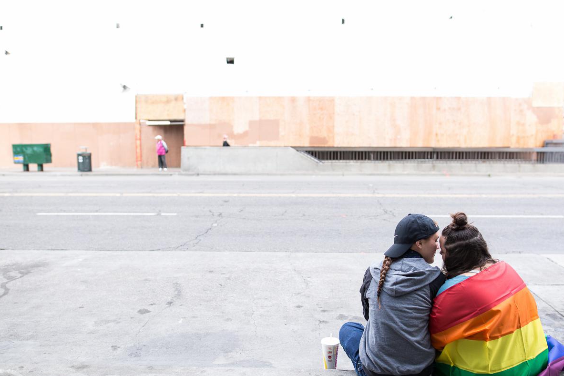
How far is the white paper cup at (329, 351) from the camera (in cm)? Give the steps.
Edge pixels: (331, 334), (331, 369)
Physical size ≈ 24.8 cm
Size in the image = 369 - 334 = 35 px
Focal length ≈ 470 px
Depth = focal length * physical size / size in the image = 470 * 24.8 / 35 = 333.0 cm
